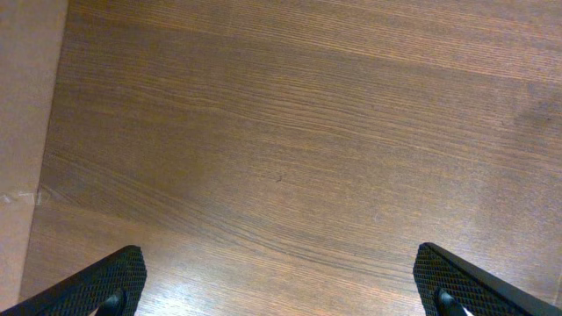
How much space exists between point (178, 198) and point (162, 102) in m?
0.137

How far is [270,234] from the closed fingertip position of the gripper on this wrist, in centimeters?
28.4

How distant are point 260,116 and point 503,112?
0.294 metres

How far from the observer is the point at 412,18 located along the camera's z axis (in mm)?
350

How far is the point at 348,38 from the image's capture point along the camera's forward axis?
361mm

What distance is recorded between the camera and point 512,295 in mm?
61

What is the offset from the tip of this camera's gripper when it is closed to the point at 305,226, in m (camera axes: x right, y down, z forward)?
(0.030, 0.052, 0.270)

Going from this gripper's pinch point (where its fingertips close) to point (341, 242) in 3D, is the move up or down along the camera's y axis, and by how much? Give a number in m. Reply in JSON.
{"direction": "down", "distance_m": 0.072}

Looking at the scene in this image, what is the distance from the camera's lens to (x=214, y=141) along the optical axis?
38.5 cm

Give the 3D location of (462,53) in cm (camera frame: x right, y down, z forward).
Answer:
(21.7, -12.8, 34.1)

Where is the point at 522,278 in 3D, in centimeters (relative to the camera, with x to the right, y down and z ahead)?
(28.0, 13.9, 32.8)

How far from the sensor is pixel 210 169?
385 millimetres

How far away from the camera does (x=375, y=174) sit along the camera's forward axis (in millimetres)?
354

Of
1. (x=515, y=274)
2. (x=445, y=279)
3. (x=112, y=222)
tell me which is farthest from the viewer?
(x=112, y=222)

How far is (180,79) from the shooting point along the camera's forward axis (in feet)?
1.292

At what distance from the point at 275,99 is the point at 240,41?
0.093 meters

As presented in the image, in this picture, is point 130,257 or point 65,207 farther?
point 65,207

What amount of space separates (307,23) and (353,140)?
16.3 centimetres

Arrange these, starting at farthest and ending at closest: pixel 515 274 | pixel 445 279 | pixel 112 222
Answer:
1. pixel 112 222
2. pixel 515 274
3. pixel 445 279

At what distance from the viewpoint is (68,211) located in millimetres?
416

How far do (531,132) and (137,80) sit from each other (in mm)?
509

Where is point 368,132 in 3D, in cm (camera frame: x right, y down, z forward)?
(10.7, -3.3, 35.6)

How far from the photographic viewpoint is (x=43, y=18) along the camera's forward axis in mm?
400

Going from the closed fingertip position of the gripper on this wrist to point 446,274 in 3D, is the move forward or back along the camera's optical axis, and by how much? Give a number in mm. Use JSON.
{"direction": "back", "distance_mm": 17}

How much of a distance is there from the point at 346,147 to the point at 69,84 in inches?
16.24

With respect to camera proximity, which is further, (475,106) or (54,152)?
(54,152)
